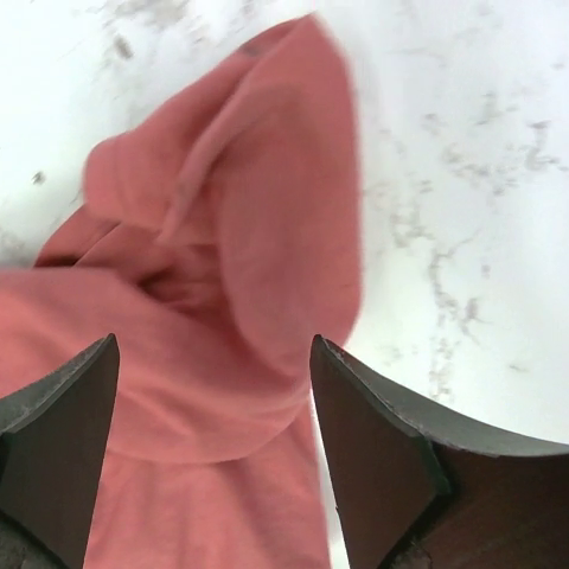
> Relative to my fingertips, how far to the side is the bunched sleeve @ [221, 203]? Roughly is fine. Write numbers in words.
Right by three millimetres
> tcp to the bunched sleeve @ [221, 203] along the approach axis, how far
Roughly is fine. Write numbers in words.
Fifty-seven millimetres
